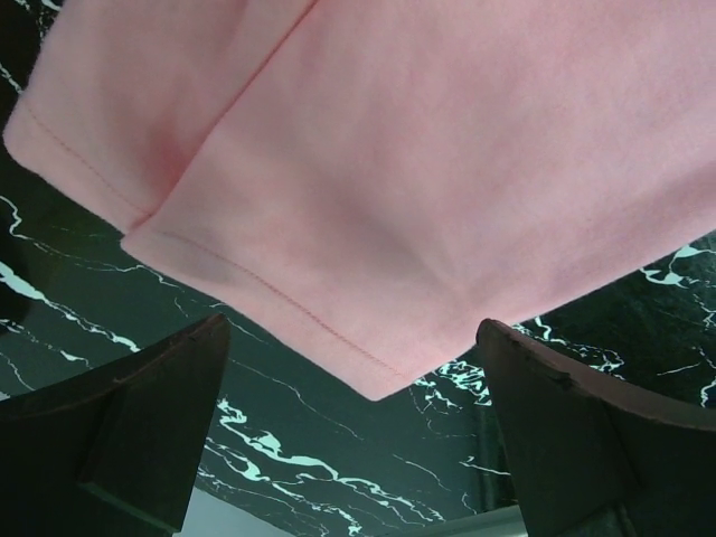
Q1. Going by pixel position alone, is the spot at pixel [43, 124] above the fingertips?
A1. yes

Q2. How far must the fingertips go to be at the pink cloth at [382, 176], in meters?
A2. about 0.052 m

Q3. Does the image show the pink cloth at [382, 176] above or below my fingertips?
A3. above

